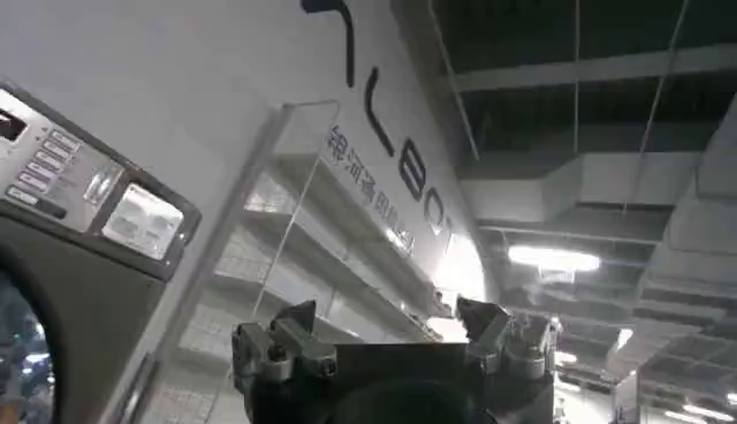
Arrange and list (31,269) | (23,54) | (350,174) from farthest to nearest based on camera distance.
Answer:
(350,174) > (23,54) > (31,269)

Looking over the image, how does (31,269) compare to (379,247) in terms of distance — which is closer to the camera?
(31,269)

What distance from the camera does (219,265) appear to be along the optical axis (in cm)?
159.0

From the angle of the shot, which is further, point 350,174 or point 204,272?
point 350,174

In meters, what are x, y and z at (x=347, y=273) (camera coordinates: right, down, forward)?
(-0.150, 0.312, 2.214)

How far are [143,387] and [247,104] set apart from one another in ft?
4.018

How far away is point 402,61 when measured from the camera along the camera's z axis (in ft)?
9.899

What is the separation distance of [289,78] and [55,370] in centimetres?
173.9

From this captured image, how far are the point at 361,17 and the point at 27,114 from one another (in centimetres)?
239.2

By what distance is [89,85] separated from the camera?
1200mm

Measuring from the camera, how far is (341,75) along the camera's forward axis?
7.715 ft

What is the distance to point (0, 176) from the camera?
418mm

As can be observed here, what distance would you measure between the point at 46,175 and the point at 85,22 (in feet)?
3.445

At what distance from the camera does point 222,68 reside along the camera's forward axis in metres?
1.621

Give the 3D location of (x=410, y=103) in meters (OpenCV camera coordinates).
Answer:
(0.314, -0.974, 3.198)

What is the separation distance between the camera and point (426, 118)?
3.506 meters

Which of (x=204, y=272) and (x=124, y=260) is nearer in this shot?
(x=124, y=260)

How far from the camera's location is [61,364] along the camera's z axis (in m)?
0.498

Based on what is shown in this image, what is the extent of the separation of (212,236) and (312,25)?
4.184 ft

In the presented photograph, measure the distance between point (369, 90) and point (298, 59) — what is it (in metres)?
0.714

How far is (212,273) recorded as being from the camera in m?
1.562

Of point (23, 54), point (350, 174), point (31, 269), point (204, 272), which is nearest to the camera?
point (31, 269)

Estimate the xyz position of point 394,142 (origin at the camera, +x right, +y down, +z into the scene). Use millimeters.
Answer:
(167, -606, 3003)
